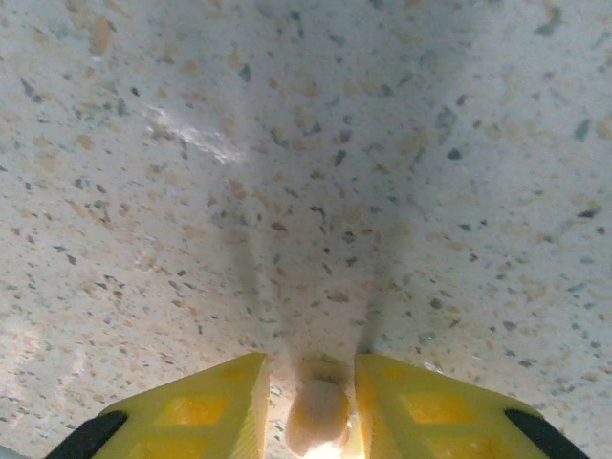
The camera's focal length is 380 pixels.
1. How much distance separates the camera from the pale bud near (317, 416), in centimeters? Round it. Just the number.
9
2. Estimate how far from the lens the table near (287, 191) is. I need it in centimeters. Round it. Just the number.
7
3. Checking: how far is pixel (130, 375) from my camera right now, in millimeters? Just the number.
107
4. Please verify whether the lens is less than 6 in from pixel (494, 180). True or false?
True
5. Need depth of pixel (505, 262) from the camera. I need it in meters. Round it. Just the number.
0.07
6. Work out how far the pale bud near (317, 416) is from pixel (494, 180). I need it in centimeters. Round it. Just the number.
7
